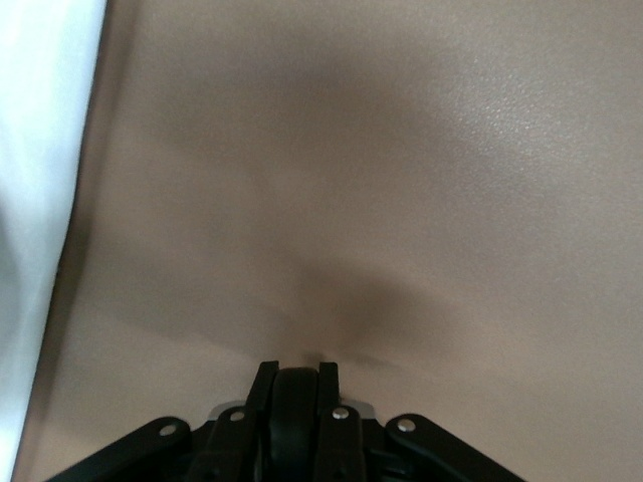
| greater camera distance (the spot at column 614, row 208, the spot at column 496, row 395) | The spot at column 496, row 395. |
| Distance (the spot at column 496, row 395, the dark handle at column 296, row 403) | 0.096 m. |
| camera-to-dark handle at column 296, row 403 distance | 0.123 m. |
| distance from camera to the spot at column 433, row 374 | 0.168 m. |
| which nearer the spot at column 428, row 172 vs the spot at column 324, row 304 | The spot at column 428, row 172. |
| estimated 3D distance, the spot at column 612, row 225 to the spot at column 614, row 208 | 0.006 m. |
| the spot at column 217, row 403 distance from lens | 0.191 m. |
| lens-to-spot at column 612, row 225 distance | 0.137 m. |
